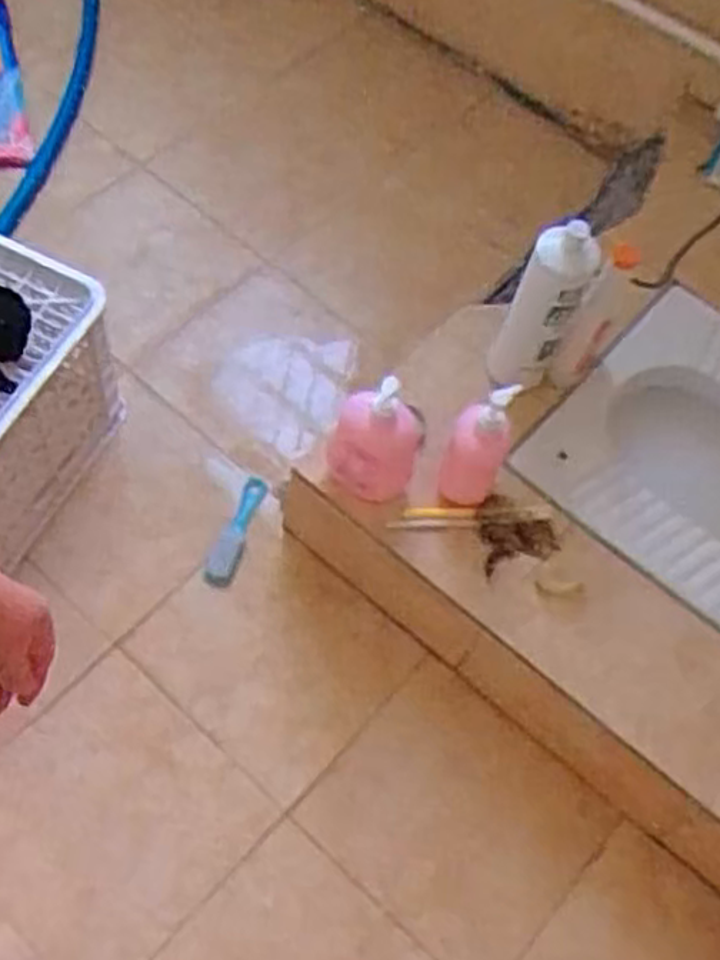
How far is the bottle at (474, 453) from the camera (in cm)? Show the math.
Edges: (500, 388), (457, 507)
Real span ≈ 14.6 cm
Span in pixels = √((500 - 457)² + (507 - 388)²) = 127 px
Focal length ≈ 1010 px
Distance from the camera = focal length · real span / span in pixels = 1010 · 14.6 / 127 = 116.1 cm
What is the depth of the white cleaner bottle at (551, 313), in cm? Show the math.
Edges: (582, 220), (499, 387)
Real span ≈ 22.4 cm
Span in pixels = √((582 - 499)² + (387 - 220)²) = 186 px
Distance from the camera = focal length · real span / span in pixels = 1010 · 22.4 / 186 = 121.6 cm
